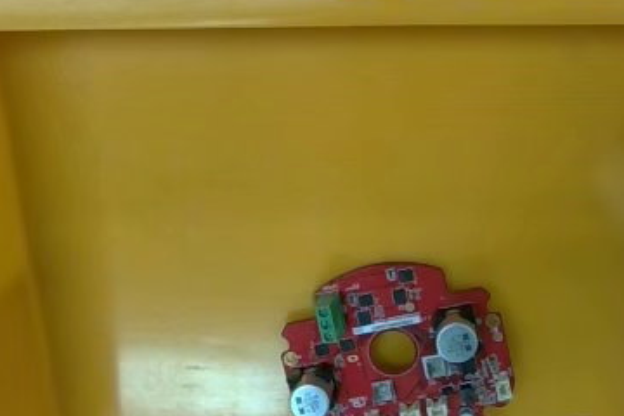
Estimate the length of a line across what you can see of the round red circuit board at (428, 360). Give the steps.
Physical span ≈ 8.6 cm
Edge pixels: (294, 392), (505, 343)
Span in the image = sqrt((505 - 294)^2 + (392 - 343)^2) = 217 px
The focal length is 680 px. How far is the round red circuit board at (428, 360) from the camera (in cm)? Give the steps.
Distance = focal length * physical span / span in the image = 680 * 8.6 / 217 = 26.9 cm
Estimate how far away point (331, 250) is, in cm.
27.3
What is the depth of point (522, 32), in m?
0.247
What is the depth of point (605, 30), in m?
0.246
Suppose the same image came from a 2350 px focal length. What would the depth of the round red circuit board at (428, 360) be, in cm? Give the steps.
Distance = focal length * physical span / span in the image = 2350 * 8.6 / 217 = 93.1 cm
